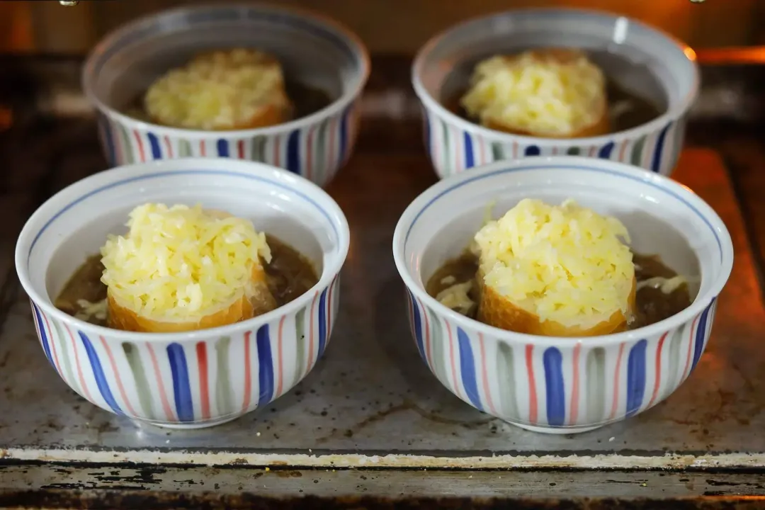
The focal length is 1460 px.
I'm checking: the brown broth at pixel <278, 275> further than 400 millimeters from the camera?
yes

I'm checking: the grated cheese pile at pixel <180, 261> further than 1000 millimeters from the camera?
no

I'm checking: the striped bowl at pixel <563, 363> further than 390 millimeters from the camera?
yes

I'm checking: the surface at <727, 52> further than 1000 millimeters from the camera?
no

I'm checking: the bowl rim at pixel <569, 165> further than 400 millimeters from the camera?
yes

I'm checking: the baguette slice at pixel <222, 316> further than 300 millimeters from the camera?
yes

